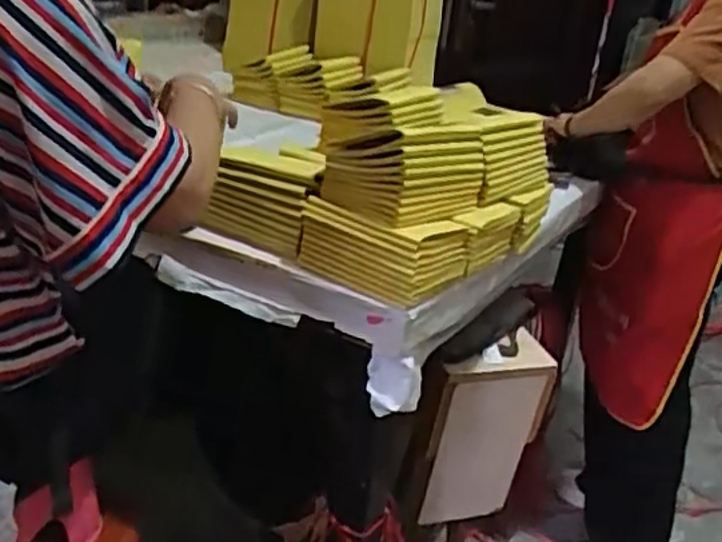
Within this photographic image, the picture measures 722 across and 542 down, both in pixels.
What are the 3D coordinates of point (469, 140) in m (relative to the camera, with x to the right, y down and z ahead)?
(0.124, -0.149, 0.897)

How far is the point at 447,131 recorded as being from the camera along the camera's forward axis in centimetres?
90.5

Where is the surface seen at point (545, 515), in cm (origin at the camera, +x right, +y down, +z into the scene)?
(42.6, 56.6, 180.2)

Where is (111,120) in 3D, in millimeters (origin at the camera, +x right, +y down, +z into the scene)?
(-219, -131, 687)

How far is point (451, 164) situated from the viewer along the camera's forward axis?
0.921 m

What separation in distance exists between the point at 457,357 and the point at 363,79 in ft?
2.171

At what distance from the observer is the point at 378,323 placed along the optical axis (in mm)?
862

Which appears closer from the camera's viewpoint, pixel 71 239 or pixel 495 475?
pixel 71 239

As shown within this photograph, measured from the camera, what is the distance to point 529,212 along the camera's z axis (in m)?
0.995

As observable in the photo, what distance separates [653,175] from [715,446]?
3.539 feet

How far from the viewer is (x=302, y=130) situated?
4.639ft

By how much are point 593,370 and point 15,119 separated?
1137mm

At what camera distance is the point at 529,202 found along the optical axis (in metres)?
1.018

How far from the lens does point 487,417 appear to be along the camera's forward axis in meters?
1.184

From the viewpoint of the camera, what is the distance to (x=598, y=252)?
142.5 cm

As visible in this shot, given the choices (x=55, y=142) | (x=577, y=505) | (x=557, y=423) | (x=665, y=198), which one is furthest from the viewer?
(x=557, y=423)

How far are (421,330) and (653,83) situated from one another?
571 millimetres

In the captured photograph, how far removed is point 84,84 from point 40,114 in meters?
0.047

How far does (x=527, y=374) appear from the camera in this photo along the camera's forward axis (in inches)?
46.51

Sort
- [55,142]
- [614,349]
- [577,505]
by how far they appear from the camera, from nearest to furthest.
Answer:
1. [55,142]
2. [614,349]
3. [577,505]

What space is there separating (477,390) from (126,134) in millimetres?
681

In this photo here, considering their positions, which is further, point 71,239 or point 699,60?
point 699,60

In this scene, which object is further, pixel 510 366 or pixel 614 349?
pixel 614 349
